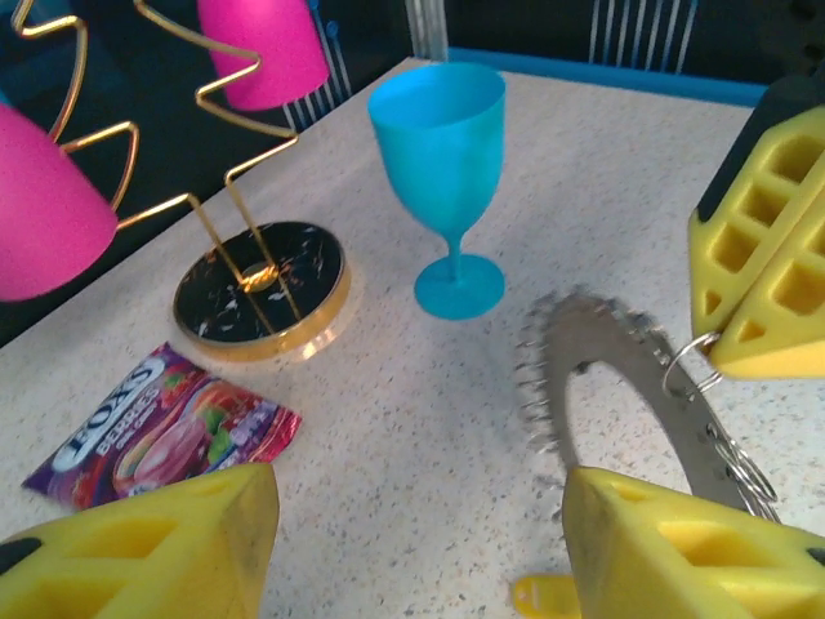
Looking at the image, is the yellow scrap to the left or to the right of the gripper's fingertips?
right
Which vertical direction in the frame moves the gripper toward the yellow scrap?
down
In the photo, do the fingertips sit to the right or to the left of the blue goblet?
left
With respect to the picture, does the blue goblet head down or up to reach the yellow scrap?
down
